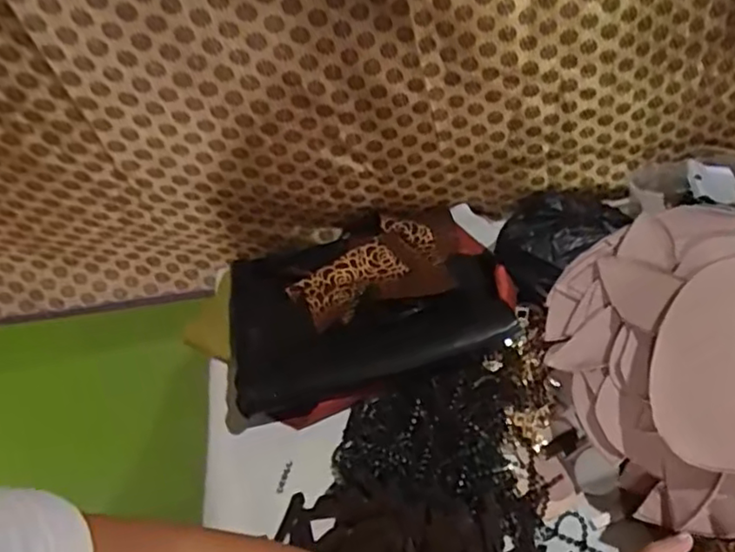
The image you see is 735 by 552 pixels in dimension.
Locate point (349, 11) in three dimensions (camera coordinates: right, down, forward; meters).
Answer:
(-0.015, -0.219, 0.521)

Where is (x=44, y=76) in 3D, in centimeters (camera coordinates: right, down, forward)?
(-27.2, -16.9, 54.9)

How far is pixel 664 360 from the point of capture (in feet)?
1.447

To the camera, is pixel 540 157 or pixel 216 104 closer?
pixel 216 104

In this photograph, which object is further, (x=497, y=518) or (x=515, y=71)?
(x=515, y=71)

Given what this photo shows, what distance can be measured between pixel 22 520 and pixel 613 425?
1.232 feet

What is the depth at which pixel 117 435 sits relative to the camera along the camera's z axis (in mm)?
922

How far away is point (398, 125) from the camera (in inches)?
24.26

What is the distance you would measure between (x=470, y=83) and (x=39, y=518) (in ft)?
1.562

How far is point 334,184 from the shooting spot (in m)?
0.673

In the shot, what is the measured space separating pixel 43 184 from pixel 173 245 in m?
0.151

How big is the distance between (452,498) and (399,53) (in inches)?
14.67

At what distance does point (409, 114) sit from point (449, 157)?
71mm

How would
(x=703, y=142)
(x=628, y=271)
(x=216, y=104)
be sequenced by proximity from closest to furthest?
(x=628, y=271)
(x=216, y=104)
(x=703, y=142)

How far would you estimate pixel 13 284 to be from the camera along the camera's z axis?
30.43 inches

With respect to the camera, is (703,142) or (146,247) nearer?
(703,142)

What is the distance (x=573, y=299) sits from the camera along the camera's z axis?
0.547m

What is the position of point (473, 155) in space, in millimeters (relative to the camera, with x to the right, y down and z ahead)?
(111, -125, 652)

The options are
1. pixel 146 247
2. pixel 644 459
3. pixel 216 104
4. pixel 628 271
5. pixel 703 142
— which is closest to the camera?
pixel 644 459

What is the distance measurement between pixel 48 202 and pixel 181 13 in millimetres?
269

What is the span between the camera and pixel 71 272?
2.576 feet

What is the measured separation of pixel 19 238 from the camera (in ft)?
2.382

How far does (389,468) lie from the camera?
1.631 feet
